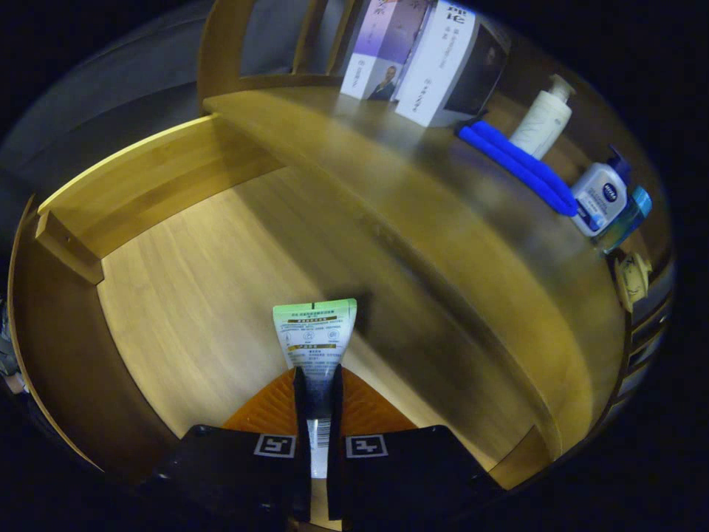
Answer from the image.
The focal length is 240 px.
The segment joining the open drawer at x=193, y=274 and the surface at x=299, y=214 has a length of 118 mm.
A string stretched from the surface at x=422, y=131 to the surface at x=460, y=185 would measure 79 mm.
Between the surface at x=245, y=147 and the surface at x=267, y=180, the greater distance from the camera belongs to the surface at x=267, y=180.
